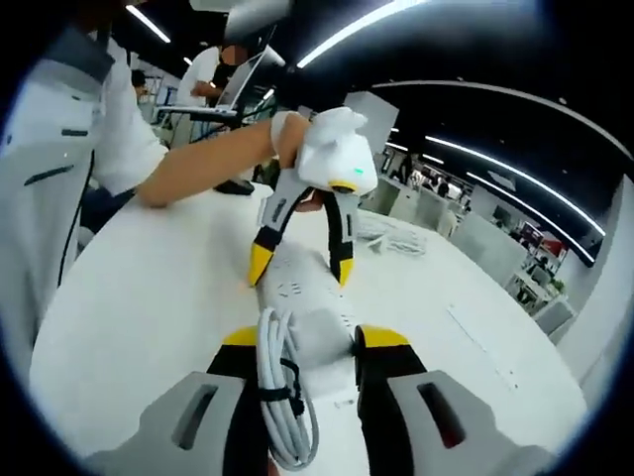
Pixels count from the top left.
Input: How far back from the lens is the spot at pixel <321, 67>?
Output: Its depth is about 3501 mm.
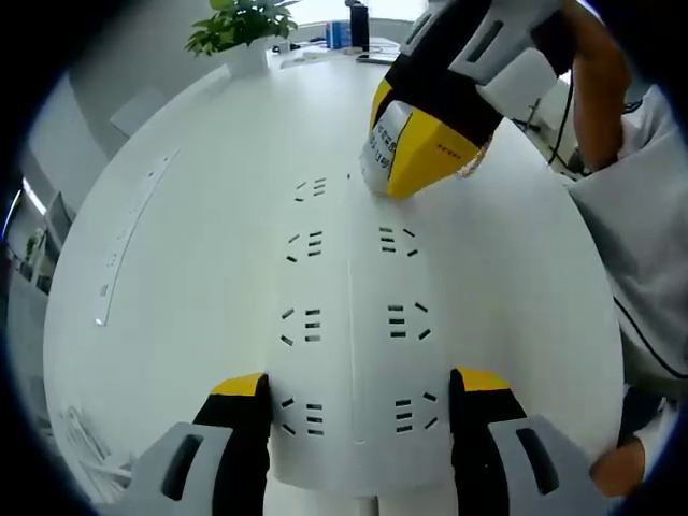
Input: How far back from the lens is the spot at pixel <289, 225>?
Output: Its depth is about 136 mm.
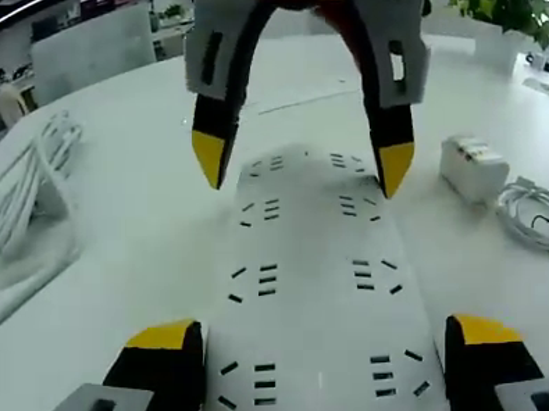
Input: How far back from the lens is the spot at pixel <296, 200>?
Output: Its depth is about 154 mm.
